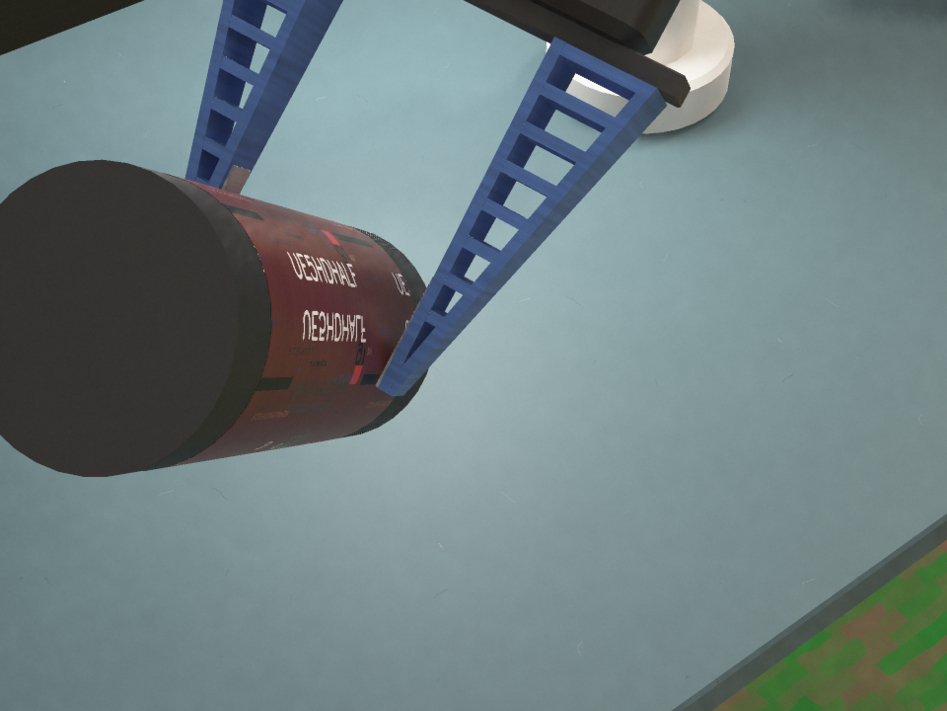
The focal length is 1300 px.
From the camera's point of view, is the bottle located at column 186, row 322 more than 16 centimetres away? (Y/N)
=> Y
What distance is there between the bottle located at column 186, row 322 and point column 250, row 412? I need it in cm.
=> 2.6 centimetres
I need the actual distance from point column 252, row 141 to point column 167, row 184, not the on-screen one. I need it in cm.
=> 9.7 centimetres
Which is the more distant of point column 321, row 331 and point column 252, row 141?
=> point column 252, row 141
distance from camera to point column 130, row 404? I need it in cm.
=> 24.6 centimetres
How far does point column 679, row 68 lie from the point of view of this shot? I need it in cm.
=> 78.9 centimetres
